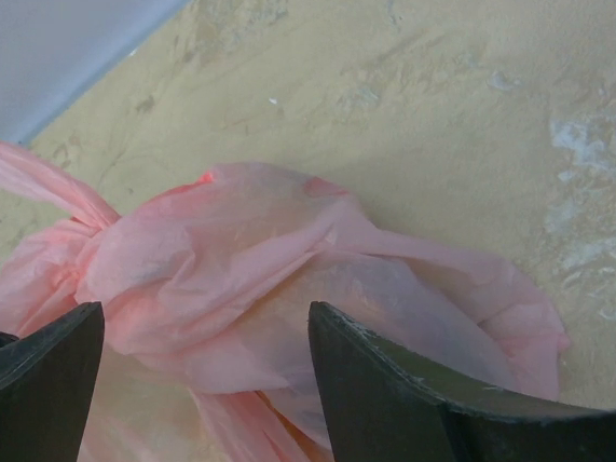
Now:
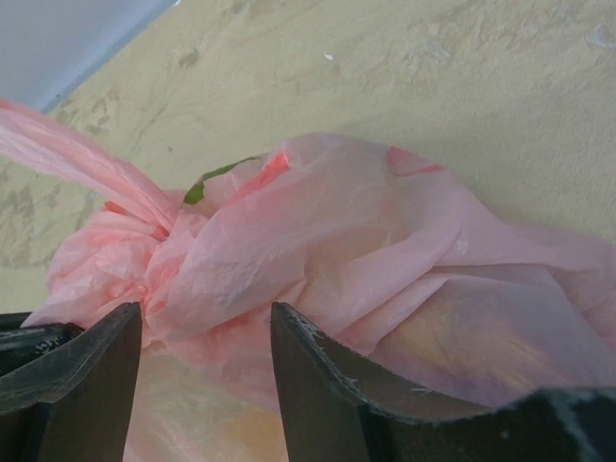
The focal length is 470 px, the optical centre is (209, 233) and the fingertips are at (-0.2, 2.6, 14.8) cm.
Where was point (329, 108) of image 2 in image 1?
[275, 148]
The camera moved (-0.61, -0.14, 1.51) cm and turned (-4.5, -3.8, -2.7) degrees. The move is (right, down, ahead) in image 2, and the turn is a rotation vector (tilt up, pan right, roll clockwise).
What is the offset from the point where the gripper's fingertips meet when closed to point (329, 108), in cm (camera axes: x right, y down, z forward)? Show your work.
Match in image 1: (275, 148)
Lens distortion: small
Without the rotation = (275, 148) rotated by (4.5, 3.8, 2.7) degrees = (314, 112)
Shift in x = 314 - 329 = -15 px
Pixels from centre = 314 - 209 = 105 px
Depth = (focal length * move right - pixels from centre * move ahead) / shift = (470 * (-0.61) - 105 * 1.51) / (-15) = (-286.7 - 158.55) / (-15) = -445.25 / (-15) = 29.7 cm
Right of the camera = (x - centre x) * depth / focal length = (329 - 209) * 29.7 / 470 = 7.6 cm
Down from the camera = (y - centre y) * depth / focal length = (108 - 233) * 29.7 / 470 = -7.9 cm
From the fingertips = (right, down, depth) - fingertips = (7.6, -7.9, 29.7) - (-0.2, 2.6, 14.8) = (7.8, -10.5, 14.9) cm
Is that point where the fingertips would close? no
